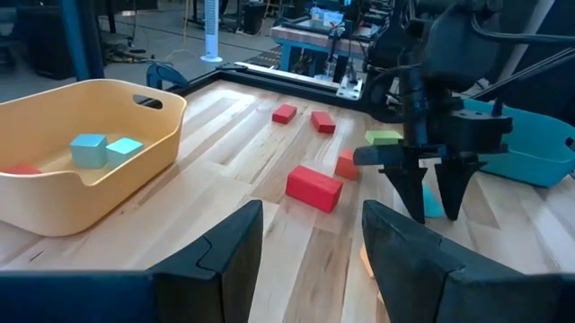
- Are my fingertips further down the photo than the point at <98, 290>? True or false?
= false
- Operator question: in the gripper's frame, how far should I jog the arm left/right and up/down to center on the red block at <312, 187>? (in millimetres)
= right by 15 / down by 84
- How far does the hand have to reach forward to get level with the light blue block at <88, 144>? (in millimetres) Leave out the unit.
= 222
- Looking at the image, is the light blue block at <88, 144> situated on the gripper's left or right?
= left
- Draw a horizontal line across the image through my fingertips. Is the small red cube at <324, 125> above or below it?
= above
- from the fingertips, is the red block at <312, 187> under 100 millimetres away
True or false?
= false
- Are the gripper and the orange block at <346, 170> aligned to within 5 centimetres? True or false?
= false
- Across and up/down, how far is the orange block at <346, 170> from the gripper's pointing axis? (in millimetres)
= right by 67 / down by 90
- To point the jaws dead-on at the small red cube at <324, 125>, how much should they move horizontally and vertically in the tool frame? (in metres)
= right by 0.051 / down by 0.056
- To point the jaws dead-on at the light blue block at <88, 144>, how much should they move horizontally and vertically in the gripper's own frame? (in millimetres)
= left by 242 / down by 36
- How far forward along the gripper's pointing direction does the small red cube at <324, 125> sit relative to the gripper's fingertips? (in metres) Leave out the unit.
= 0.414
